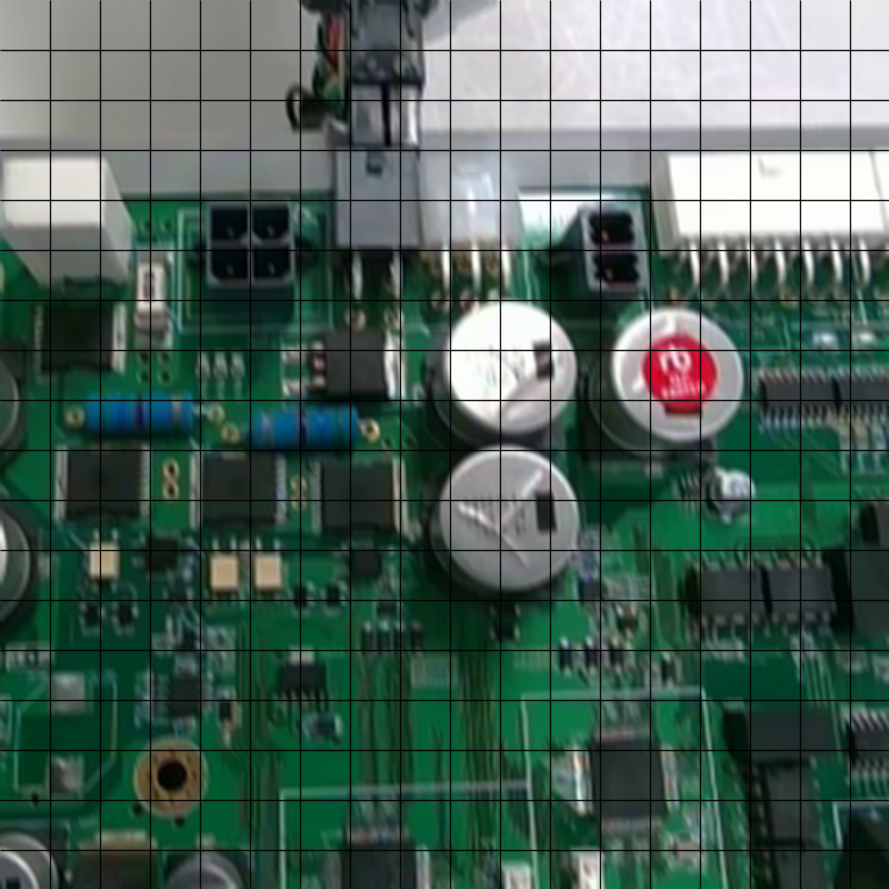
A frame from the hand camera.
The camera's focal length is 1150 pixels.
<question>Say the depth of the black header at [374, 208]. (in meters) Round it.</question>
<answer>That's 0.18 m.</answer>
